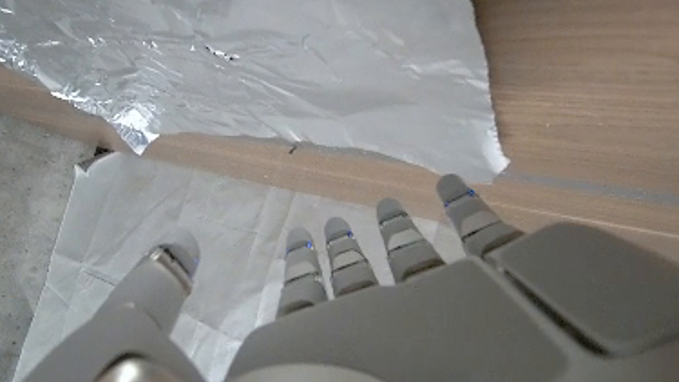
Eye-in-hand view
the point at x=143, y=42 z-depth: 25 cm
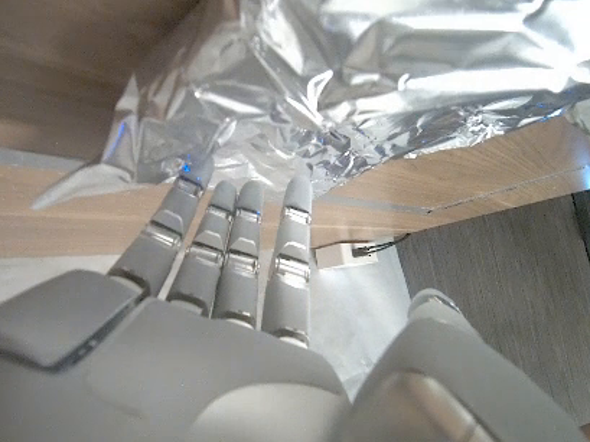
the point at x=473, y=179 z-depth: 35 cm
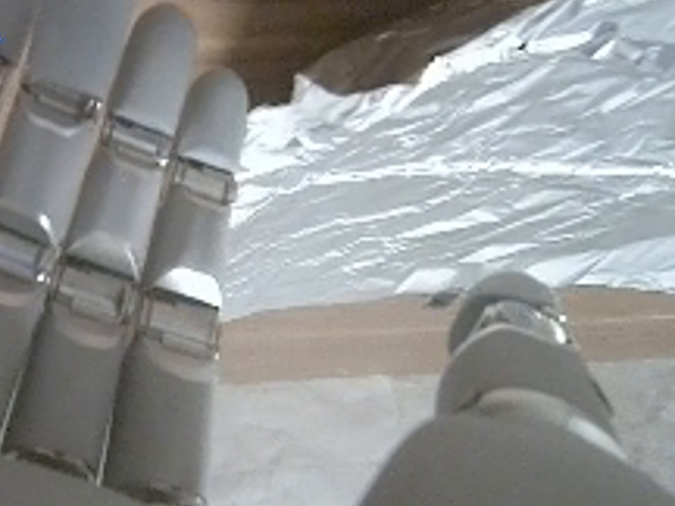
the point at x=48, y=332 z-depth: 10 cm
